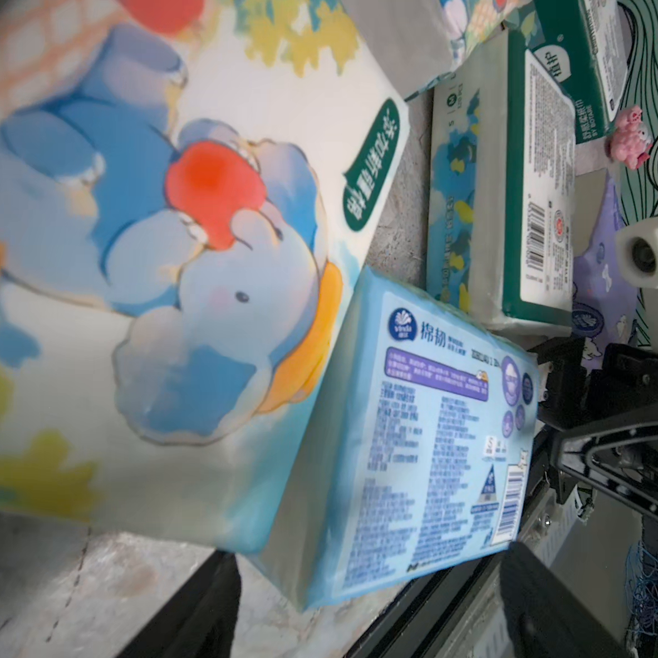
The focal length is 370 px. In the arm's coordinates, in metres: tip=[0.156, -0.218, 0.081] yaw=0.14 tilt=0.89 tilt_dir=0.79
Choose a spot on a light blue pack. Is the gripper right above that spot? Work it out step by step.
Light blue pack: pixel (402, 499)
Going straight down, the gripper lands at: (333, 532)
Error right in the picture ≈ 0.028 m
Error up in the picture ≈ 0.002 m
Picture right, in the arm's axes = (cos(yaw), sin(yaw)) = (cos(0.14), sin(0.14)) = (0.990, 0.140)
Picture up, in the arm's axes = (-sin(yaw), cos(yaw)) = (-0.140, 0.990)
Move = error right × picture right + error up × picture up = 0.028 × (0.990, 0.140) + 0.002 × (-0.140, 0.990) = (0.027, 0.006) m
Target = tip + move = (0.156, -0.218) + (0.027, 0.006) = (0.183, -0.212) m
Distance to move = √(0.027² + 0.006²) = 0.028 m
Lined up (within 0.02 m)? 0.028 ≥ 0.02, so no
